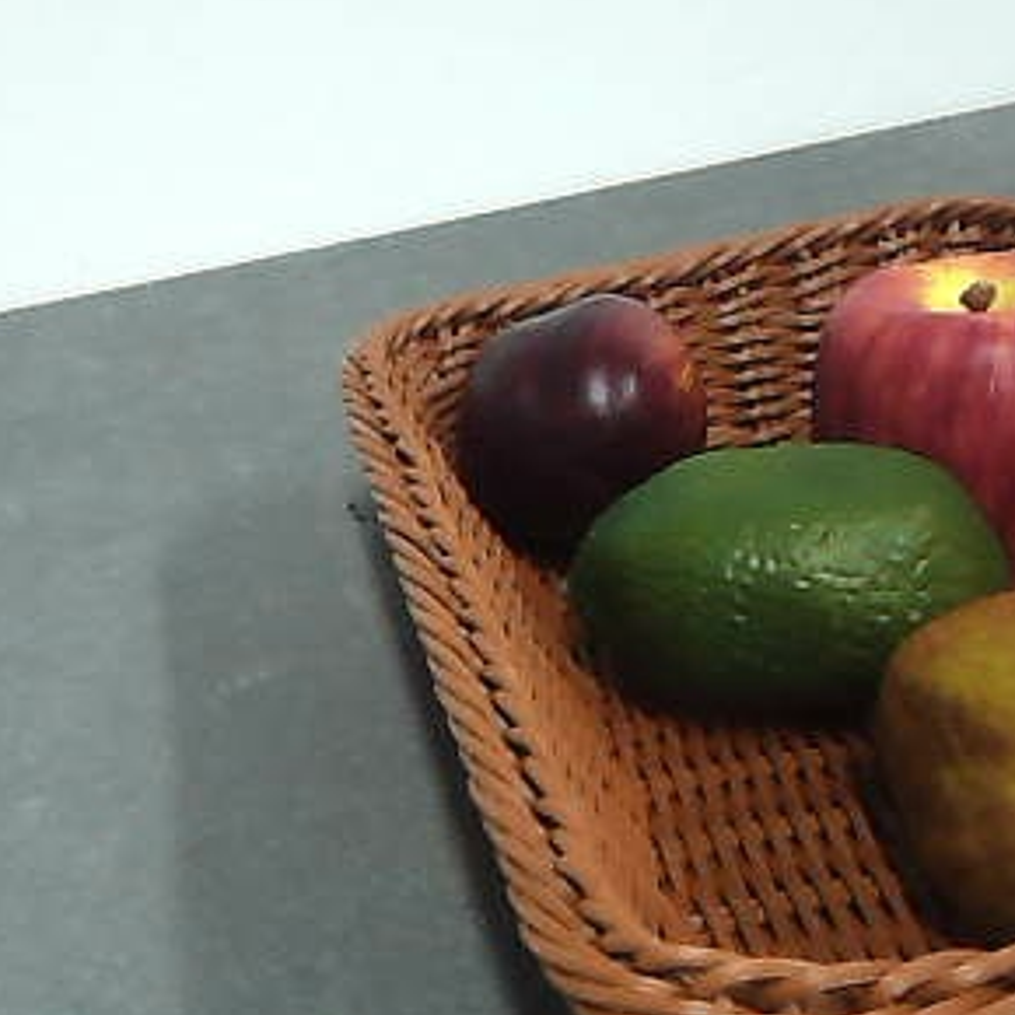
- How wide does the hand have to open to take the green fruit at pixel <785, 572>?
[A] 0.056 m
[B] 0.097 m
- [A] 0.056 m
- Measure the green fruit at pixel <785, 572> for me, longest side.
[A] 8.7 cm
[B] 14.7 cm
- [A] 8.7 cm
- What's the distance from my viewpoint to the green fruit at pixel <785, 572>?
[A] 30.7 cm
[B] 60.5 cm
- [A] 30.7 cm
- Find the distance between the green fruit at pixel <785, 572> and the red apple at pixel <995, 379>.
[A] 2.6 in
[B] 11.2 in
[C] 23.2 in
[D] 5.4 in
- [A] 2.6 in
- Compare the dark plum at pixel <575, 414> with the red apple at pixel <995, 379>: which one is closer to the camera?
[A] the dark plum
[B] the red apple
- [B] the red apple
